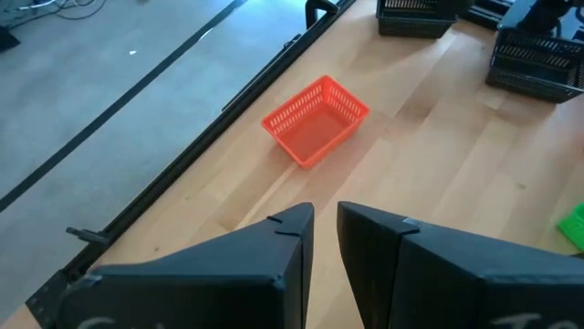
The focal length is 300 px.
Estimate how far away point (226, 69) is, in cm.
180.7
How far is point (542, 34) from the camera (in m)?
0.561
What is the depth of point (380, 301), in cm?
6.6
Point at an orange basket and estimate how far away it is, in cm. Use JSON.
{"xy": [314, 119], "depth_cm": 56.6}
